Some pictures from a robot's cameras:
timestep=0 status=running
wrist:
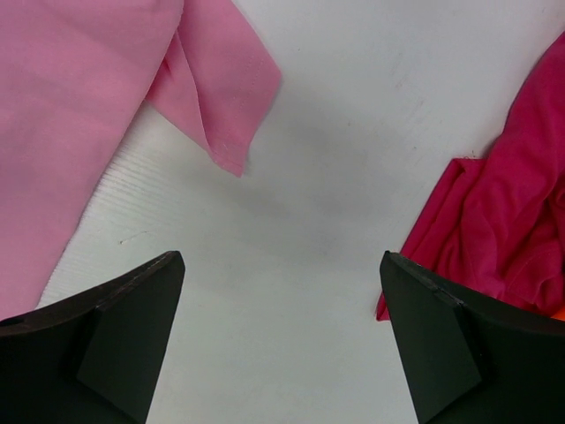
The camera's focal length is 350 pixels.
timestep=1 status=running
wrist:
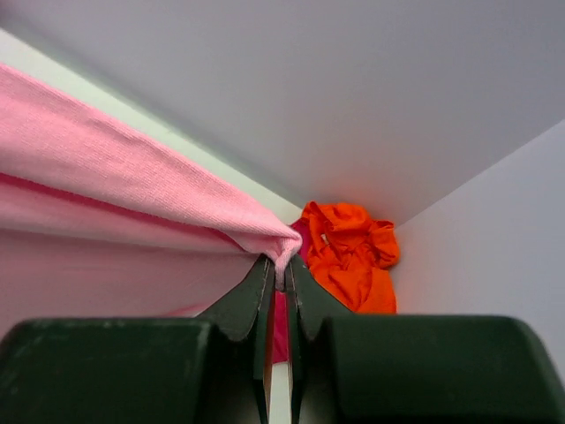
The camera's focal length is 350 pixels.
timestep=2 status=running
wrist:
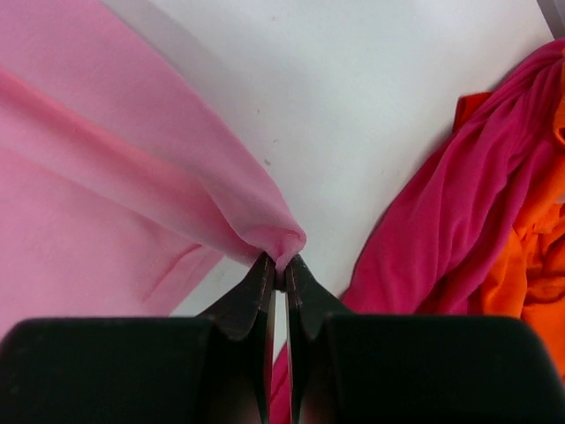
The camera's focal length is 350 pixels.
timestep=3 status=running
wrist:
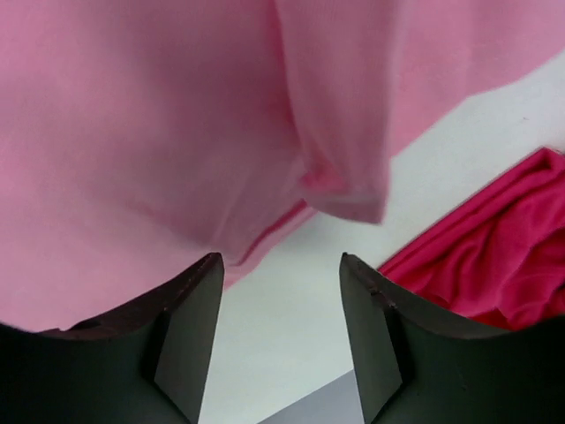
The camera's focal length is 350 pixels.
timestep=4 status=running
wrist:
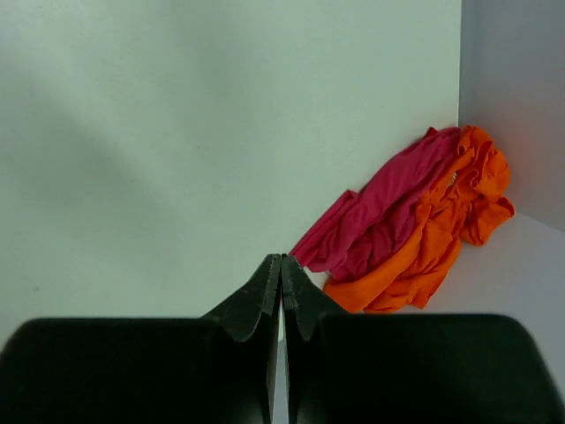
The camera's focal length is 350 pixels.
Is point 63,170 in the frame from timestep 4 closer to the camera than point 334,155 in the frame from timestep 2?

No

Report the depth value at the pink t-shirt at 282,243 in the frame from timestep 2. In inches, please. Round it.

6 in

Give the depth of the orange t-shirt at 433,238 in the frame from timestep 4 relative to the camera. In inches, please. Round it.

23 in

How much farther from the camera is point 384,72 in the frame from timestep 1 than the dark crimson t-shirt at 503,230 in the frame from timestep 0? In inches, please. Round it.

12 in

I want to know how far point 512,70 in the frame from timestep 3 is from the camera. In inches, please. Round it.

6 in

